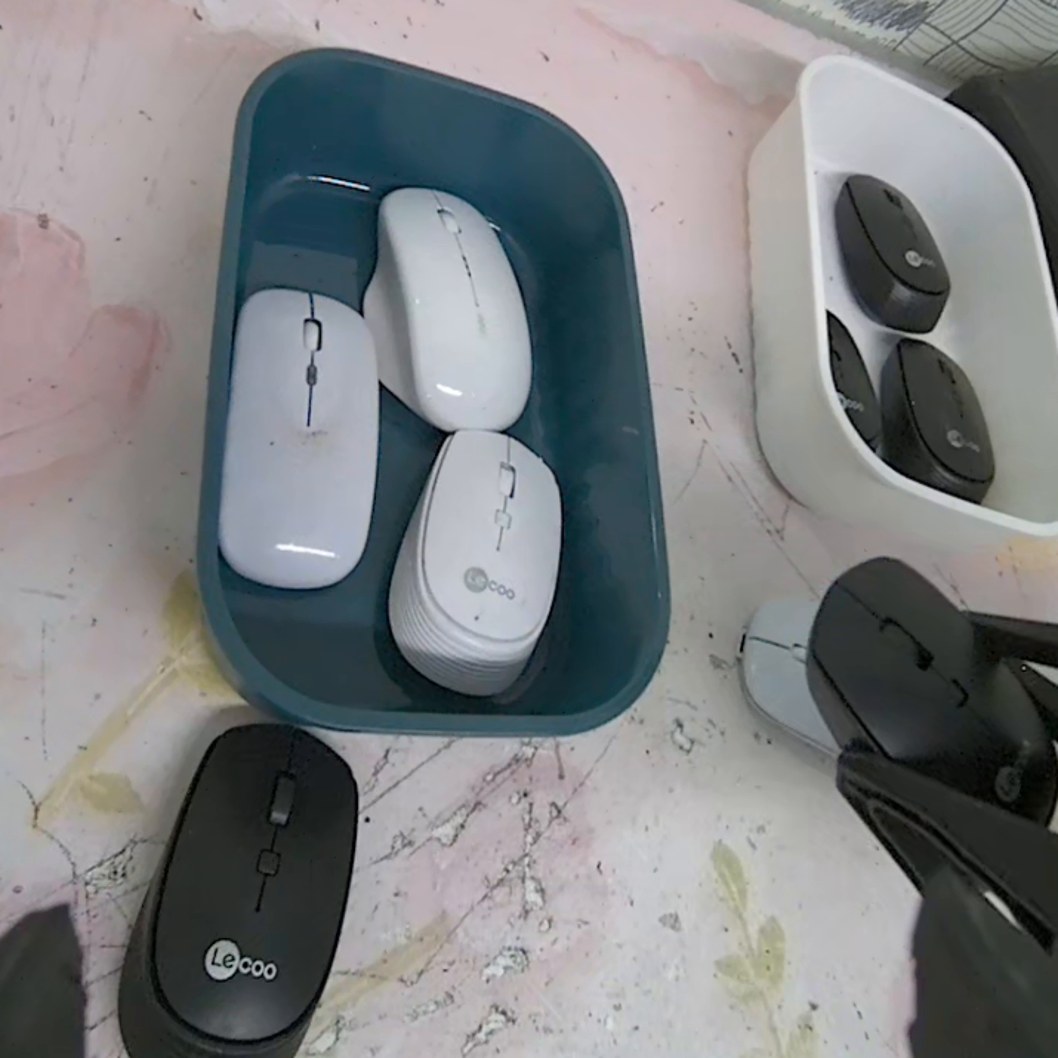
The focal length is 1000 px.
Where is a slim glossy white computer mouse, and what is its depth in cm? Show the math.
Pixel: (469, 594)
Edges: (433, 679), (530, 448)
Apparent size = sqrt((530 - 433)**2 + (679 - 448)**2) = 251 px
Actual size ~ 9.6 cm
Distance = focal length * actual size / apparent size = 1000 * 9.6 / 251 = 38.2 cm
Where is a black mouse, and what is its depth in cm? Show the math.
Pixel: (233, 946)
Edges: (154, 879), (335, 949)
Apparent size = sqrt((335 - 154)**2 + (949 - 879)**2) = 194 px
Actual size ~ 5.7 cm
Distance = focal length * actual size / apparent size = 1000 * 5.7 / 194 = 29.4 cm
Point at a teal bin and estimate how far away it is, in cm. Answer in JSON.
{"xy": [351, 125], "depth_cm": 41.7}
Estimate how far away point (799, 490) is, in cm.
47.5
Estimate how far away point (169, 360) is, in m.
0.382
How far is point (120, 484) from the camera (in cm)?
35.5
